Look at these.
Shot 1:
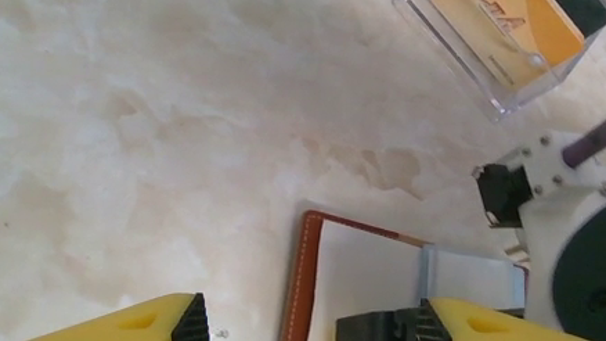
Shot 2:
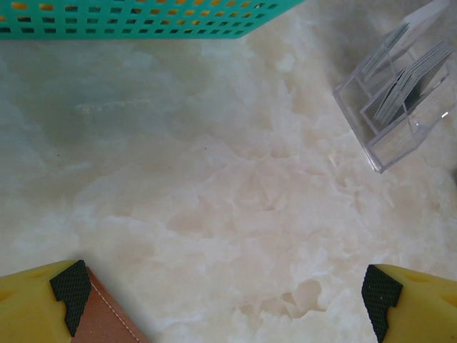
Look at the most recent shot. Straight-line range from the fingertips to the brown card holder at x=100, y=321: 10.3 cm.
